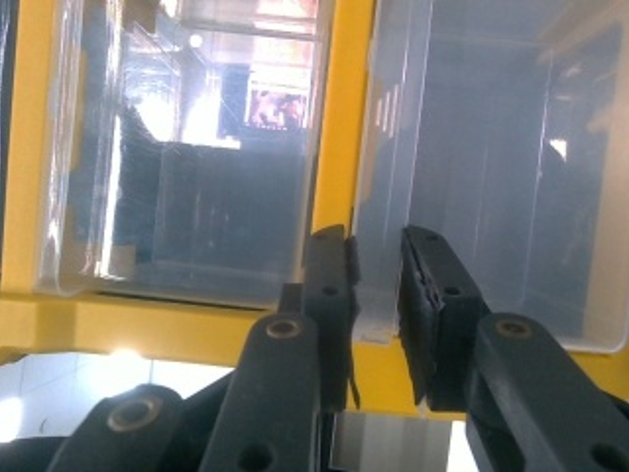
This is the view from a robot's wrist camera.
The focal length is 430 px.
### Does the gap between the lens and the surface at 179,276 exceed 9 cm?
Yes.

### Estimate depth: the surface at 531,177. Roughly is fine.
Roughly 12 cm.

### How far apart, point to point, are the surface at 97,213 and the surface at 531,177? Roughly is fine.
Roughly 13 cm.

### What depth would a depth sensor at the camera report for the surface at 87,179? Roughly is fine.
Roughly 12 cm.

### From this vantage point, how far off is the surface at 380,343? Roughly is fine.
Roughly 10 cm.

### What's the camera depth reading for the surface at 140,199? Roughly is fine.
Roughly 13 cm.

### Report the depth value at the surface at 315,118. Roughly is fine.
Roughly 13 cm.

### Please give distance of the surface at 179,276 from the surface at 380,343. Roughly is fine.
Roughly 6 cm.

